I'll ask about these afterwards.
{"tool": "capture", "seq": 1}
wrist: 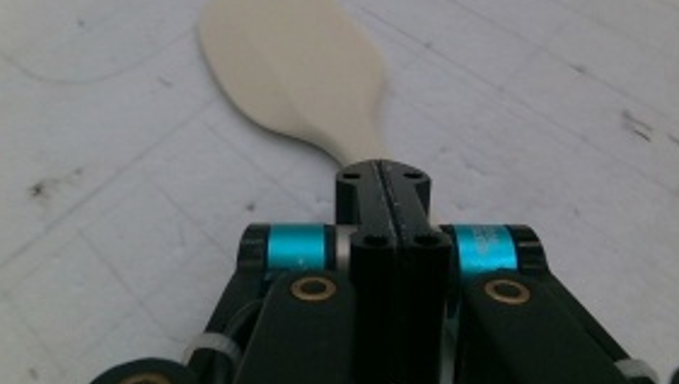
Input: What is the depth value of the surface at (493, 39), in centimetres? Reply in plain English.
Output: Roughly 14.8 cm.
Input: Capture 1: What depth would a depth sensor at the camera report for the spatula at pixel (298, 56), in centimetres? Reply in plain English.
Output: Somewhere near 14.6 cm.
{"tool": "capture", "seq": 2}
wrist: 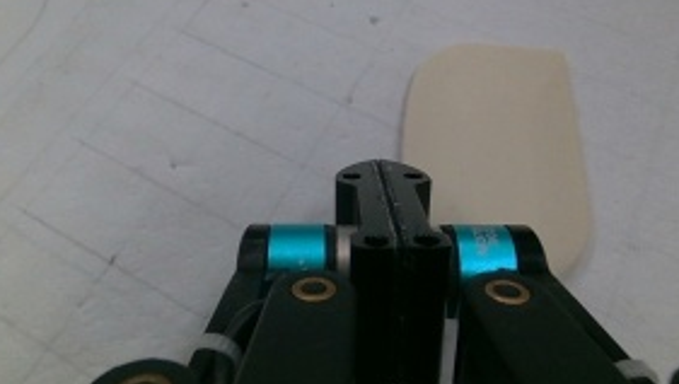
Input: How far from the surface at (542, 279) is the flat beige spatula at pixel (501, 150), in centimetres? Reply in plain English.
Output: About 5.1 cm apart.
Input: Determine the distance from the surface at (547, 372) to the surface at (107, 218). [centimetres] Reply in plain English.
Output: Around 9.3 cm, point to point.
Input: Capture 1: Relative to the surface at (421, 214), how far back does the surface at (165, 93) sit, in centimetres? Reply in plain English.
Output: Something like 5.7 cm.
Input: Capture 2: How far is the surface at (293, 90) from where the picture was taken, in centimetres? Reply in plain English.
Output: The surface at (293, 90) sits about 13.0 cm away.
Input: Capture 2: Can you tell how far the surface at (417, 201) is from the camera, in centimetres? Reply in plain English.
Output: Its depth is about 8.8 cm.
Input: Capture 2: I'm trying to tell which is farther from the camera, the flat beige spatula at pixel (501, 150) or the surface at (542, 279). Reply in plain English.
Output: The flat beige spatula at pixel (501, 150) lies farther out.
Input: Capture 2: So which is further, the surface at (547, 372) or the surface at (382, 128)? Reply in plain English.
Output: Looks like the surface at (382, 128).
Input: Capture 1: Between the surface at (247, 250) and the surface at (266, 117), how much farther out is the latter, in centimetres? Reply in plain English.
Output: 5.2 cm.
